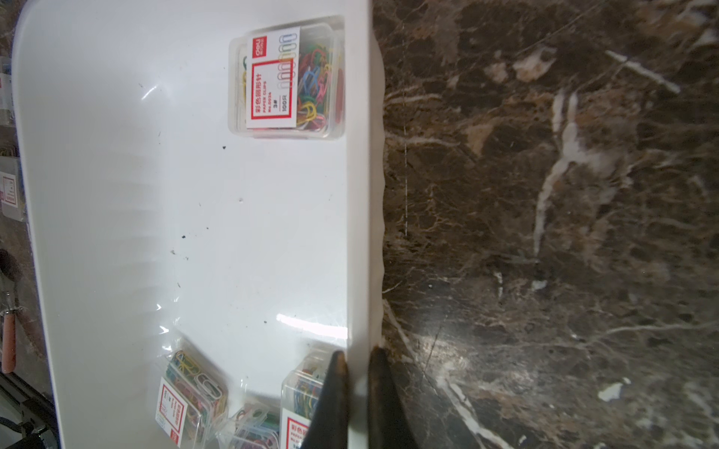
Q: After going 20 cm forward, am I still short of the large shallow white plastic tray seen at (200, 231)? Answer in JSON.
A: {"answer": false}
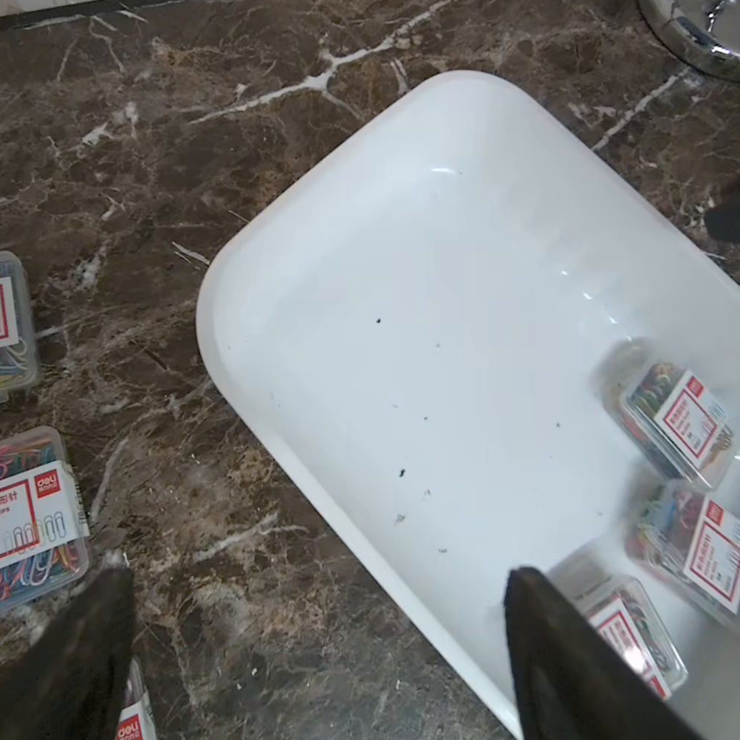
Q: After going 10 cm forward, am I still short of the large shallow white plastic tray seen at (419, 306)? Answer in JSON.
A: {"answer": true}
